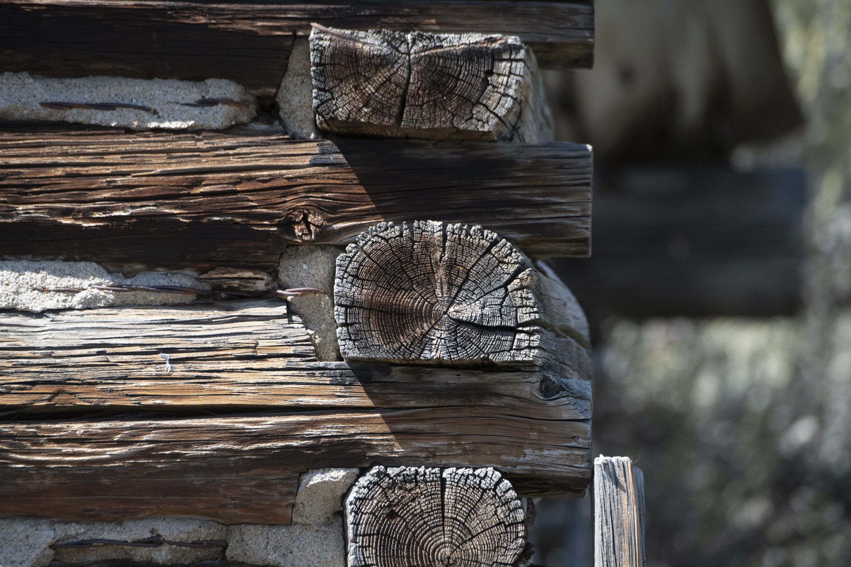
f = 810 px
- Camera-to-weathered wooden log near (447, 303) range? In inches, please. A rough figure will do.
= 37
